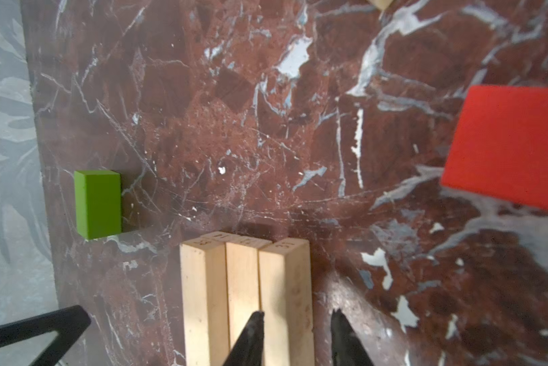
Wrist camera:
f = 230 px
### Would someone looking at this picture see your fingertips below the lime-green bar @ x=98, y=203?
Yes.

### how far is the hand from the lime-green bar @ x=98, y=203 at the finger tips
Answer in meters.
It measures 0.235 meters.

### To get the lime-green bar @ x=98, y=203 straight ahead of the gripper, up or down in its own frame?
You'd move down.

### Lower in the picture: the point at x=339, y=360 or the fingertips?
The point at x=339, y=360 is lower in the picture.

